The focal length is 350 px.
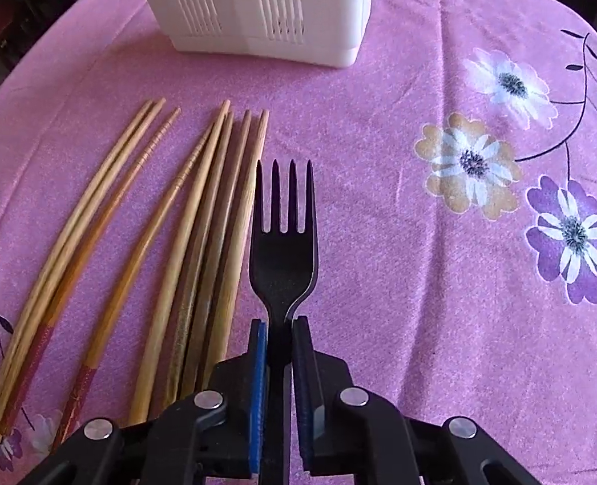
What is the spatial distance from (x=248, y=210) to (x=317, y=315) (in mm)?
58

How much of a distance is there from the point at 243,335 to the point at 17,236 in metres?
0.17

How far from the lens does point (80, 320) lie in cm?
15.3

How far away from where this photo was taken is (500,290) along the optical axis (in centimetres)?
14.5

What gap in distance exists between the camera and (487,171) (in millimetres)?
166

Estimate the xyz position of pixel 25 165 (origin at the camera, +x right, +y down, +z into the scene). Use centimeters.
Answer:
(-19.7, -5.8, 19.5)

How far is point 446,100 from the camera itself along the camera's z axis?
185mm

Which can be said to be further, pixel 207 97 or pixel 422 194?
pixel 207 97

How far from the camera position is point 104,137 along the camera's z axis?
0.19 metres

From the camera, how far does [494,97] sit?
185 mm

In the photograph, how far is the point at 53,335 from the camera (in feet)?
0.49

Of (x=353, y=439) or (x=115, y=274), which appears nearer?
(x=353, y=439)

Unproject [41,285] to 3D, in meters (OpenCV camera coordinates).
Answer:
(-0.144, 0.024, 0.159)

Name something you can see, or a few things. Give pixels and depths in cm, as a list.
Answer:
- black plastic fork (283, 236): 13.8 cm
- pink flowered cloth (476, 168): 16.7 cm

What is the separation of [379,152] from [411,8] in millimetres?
153

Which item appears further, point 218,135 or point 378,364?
point 218,135

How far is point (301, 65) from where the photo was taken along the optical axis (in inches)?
7.90

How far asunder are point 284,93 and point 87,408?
0.665ft
